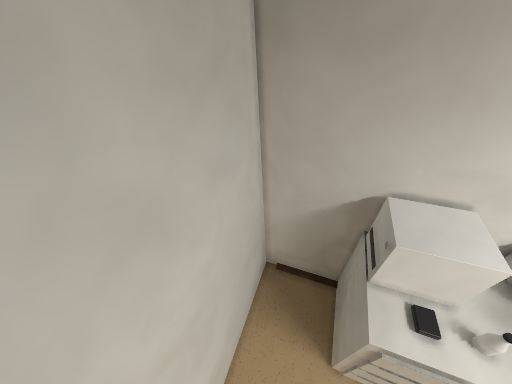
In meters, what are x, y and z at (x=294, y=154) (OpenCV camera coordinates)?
(0.222, -0.217, 1.123)

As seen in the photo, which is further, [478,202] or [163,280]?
[478,202]

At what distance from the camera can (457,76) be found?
0.689 m

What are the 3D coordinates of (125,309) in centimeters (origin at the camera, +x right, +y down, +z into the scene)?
(-30.7, 27.7, 45.8)

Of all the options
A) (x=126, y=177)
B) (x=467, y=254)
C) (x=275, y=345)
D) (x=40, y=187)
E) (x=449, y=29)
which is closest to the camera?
(x=40, y=187)

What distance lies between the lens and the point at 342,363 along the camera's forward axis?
1263 mm

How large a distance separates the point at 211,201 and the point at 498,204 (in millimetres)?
1326

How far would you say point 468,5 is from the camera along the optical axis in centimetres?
58.4

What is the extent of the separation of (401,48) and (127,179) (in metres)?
0.966

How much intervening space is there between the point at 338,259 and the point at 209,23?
67.46 inches

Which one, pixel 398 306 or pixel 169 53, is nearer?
pixel 169 53

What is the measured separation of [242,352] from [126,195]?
5.627 ft

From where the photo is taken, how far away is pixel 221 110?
0.683 metres

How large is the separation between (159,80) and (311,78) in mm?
669

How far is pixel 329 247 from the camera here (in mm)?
1569

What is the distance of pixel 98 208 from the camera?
0.356 m

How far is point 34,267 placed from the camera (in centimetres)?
28.7

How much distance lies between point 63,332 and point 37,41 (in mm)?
452

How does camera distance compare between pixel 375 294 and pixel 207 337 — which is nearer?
pixel 207 337

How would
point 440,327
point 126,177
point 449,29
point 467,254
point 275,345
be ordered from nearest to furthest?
point 126,177 < point 449,29 < point 467,254 < point 440,327 < point 275,345

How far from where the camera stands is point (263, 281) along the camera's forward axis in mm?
1947

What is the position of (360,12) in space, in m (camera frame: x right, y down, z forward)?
(0.360, -0.619, 0.670)

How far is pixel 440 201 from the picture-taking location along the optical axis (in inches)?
39.55
